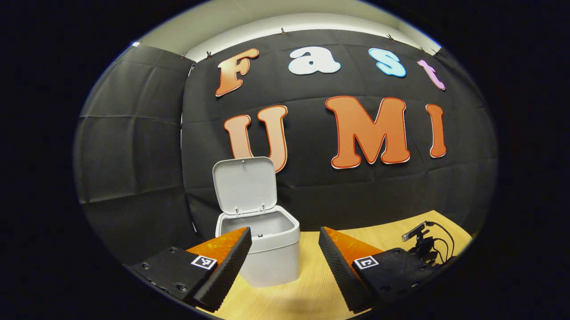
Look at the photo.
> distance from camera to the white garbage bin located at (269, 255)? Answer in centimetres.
It's roughly 30.6 cm from the lens.
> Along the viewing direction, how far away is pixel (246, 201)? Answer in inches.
It's 18.7 in away.
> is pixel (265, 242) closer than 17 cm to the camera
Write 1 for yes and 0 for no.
0
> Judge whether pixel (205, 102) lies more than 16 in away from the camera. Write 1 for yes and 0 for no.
1
